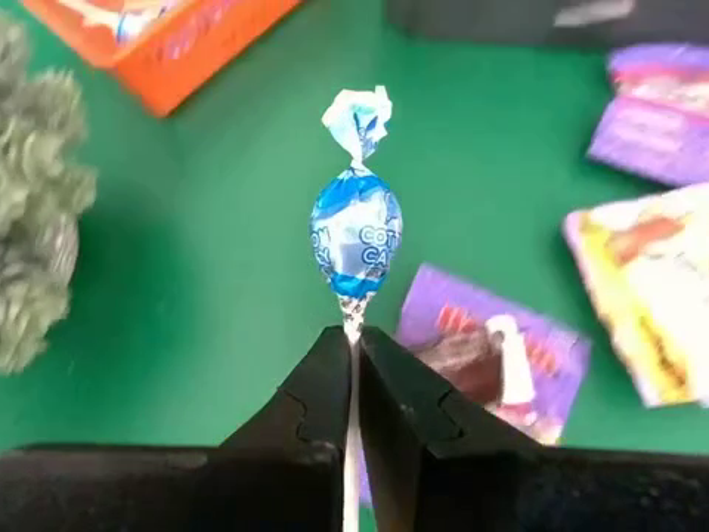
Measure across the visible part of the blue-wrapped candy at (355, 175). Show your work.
Real span ≈ 4.5 cm
Opposite edges: (355, 92), (355, 299)
Span in the image = 299 − 92 = 207 px
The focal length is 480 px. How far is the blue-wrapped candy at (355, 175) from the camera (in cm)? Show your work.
Depth = focal length × real span ÷ span in the image = 480 × 4.5 ÷ 207 = 10.4 cm
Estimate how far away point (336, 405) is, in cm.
6.9
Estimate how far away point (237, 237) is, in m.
0.225
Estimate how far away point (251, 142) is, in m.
0.242
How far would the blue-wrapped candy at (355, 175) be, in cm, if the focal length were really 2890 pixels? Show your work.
Depth = focal length × real span ÷ span in the image = 2890 × 4.5 ÷ 207 = 62.8 cm
